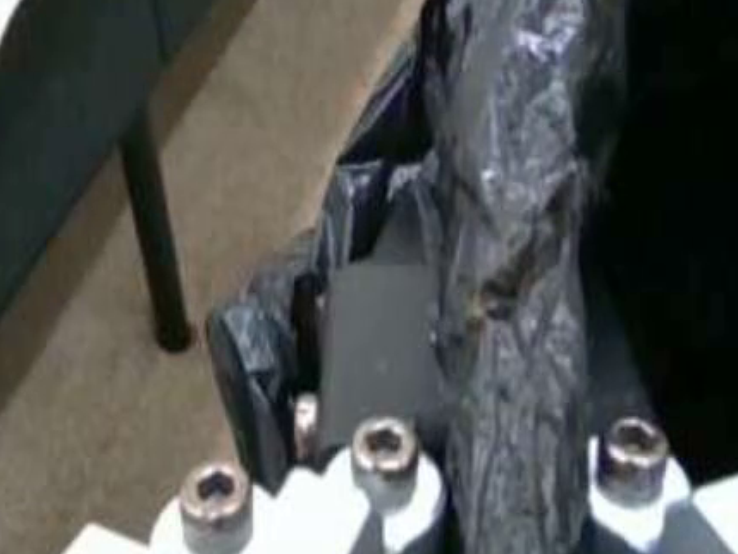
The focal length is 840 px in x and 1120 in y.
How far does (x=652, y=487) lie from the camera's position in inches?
3.73

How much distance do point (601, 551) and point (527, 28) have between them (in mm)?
50

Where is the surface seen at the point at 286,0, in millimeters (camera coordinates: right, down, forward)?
(-90, -226, 916)

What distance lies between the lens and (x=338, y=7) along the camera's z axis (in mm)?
906

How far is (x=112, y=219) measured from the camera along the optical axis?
2.387 feet

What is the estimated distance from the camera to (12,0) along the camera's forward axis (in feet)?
0.99

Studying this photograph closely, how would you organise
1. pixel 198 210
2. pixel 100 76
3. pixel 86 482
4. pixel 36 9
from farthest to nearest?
1. pixel 198 210
2. pixel 86 482
3. pixel 100 76
4. pixel 36 9

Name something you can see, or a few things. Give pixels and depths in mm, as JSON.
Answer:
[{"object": "dark bed leg", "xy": [152, 233], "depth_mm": 594}]

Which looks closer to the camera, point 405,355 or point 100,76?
point 405,355

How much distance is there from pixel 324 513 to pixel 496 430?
2.1 cm

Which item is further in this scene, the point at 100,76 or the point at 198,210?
the point at 198,210

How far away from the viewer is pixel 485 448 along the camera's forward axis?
9.4 centimetres

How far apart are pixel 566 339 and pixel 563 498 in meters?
0.01

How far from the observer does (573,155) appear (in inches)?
4.06

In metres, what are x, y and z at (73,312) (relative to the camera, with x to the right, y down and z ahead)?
(-0.234, 0.021, 0.668)

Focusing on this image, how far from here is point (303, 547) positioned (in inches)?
3.29

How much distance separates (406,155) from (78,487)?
0.50m

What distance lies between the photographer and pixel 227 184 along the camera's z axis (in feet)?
2.46
